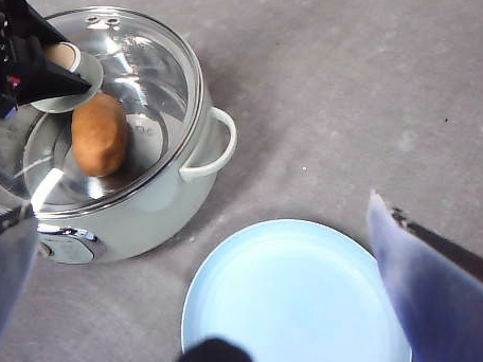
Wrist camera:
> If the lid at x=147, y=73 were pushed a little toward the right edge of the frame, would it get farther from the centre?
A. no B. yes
A
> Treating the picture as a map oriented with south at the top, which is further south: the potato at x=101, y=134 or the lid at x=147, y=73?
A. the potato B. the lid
B
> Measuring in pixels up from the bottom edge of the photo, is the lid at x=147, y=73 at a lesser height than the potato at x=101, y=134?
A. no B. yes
A
